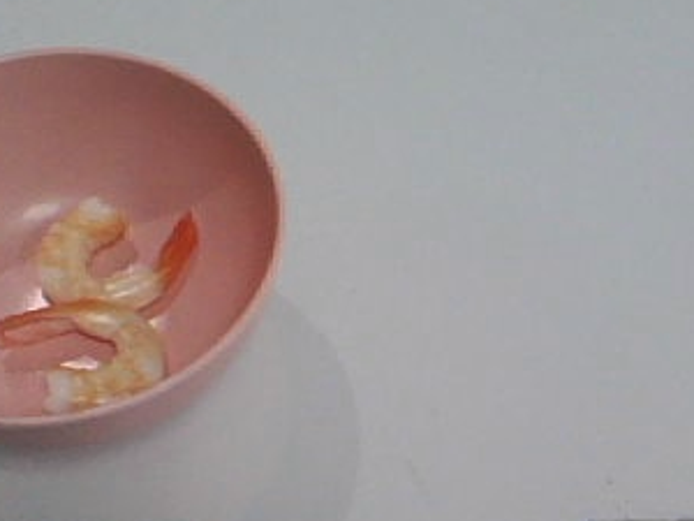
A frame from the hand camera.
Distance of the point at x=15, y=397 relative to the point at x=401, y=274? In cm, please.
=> 13.4 centimetres
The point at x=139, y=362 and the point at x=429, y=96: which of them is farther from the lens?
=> The point at x=429, y=96
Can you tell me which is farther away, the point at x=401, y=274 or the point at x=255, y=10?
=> The point at x=255, y=10
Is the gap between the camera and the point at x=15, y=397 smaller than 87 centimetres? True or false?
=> True
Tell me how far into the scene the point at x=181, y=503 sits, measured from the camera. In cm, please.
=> 34.5 centimetres
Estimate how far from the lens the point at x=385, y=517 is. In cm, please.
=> 34.5 centimetres
